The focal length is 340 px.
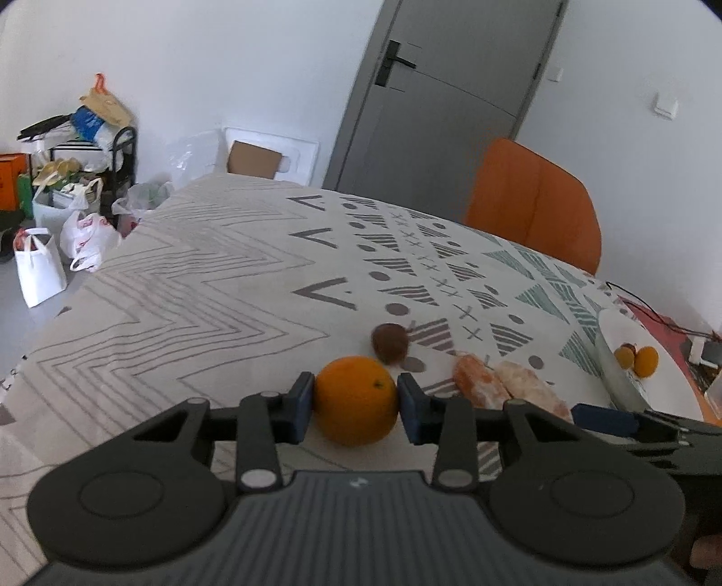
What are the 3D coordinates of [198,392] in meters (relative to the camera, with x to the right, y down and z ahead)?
(-0.079, 0.045, 0.148)

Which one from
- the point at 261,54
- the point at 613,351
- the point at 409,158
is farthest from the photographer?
the point at 409,158

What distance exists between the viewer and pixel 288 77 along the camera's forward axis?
48.73 inches

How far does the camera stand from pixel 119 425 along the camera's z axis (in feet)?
0.386

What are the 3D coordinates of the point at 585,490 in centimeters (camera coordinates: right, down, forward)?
(4.5, 3.8, 4.8)

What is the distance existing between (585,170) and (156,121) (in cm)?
193.4

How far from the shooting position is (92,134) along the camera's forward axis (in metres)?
0.991

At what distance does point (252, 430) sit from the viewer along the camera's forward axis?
0.078 meters

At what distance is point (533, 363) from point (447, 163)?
1.559 m

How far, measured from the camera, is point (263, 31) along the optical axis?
107.5 centimetres

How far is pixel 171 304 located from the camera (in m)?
0.187

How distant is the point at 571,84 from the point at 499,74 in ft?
1.229

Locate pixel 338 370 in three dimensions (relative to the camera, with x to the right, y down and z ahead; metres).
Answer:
(-0.008, 0.028, 0.134)

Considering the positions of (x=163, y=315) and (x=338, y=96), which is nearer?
(x=163, y=315)

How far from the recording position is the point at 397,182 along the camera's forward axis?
1617 millimetres

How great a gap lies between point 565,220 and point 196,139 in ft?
4.658

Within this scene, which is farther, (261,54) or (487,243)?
(261,54)

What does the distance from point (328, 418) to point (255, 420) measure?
0.050m

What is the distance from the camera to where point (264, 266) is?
24.8cm

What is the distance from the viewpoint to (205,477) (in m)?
0.056

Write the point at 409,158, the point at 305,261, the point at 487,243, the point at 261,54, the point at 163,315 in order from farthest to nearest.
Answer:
the point at 409,158 > the point at 261,54 > the point at 487,243 > the point at 305,261 > the point at 163,315

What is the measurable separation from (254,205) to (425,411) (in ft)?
0.949

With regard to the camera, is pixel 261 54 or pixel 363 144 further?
pixel 363 144
